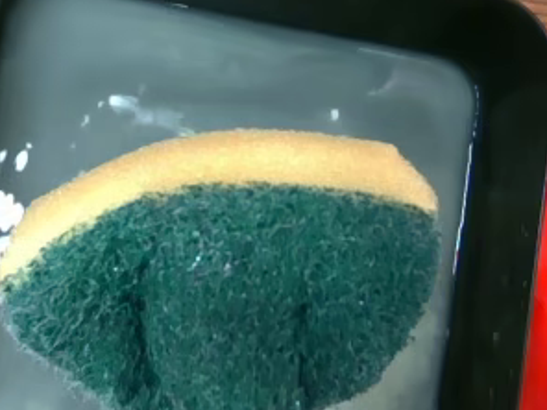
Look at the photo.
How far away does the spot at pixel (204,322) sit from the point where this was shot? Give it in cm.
Approx. 7.0 centimeters.

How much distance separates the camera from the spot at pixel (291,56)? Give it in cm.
Approx. 21.6 centimeters.

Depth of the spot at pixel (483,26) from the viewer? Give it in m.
Approx. 0.198 meters.

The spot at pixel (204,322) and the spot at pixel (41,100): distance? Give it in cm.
Approx. 16.0 centimeters.

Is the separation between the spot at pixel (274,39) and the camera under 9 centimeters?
No.

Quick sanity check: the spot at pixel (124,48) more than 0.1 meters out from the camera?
Yes.

